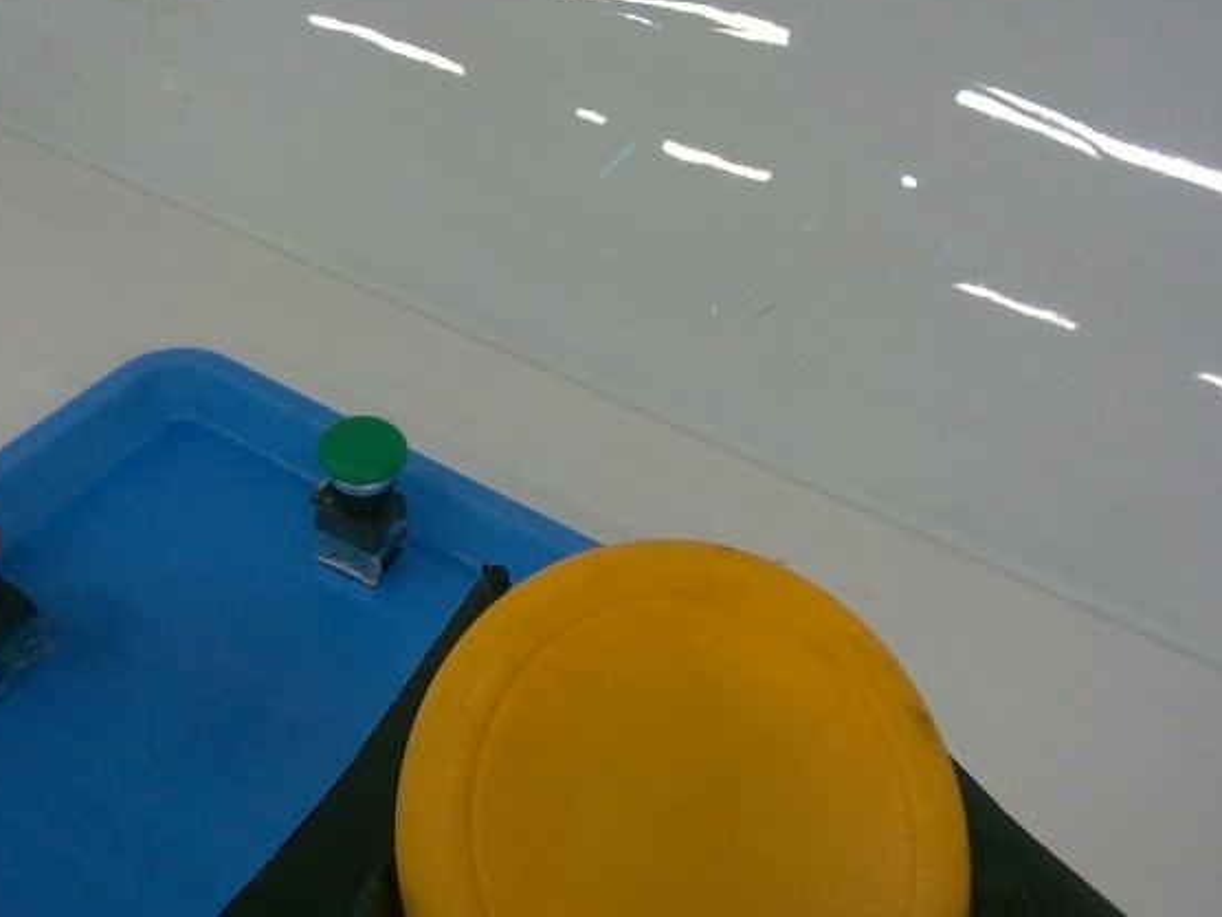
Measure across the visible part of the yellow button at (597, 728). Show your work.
Actual size ≈ 3.9 cm
Edge pixels: (412, 728), (937, 728)
Apparent size = 937 - 412 = 525 px
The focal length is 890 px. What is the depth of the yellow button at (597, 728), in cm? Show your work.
Depth = focal length · actual size / apparent size = 890 · 3.9 / 525 = 6.6 cm
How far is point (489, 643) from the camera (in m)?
0.07
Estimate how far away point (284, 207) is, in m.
0.62
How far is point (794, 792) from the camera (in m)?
0.06
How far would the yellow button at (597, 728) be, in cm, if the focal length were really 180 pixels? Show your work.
Depth = focal length · actual size / apparent size = 180 · 3.9 / 525 = 1.3 cm
